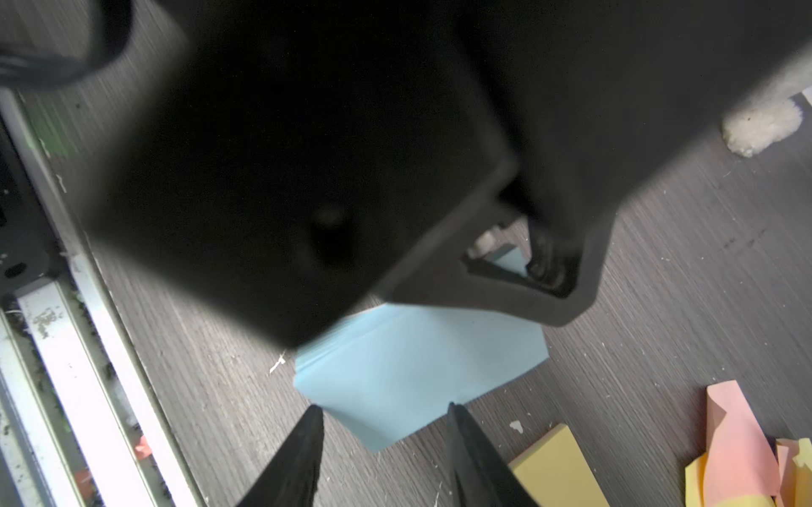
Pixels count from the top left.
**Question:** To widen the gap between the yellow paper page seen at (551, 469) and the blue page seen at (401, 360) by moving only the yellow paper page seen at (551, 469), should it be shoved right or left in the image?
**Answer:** right

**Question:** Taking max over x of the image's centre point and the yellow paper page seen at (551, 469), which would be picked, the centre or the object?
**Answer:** the object

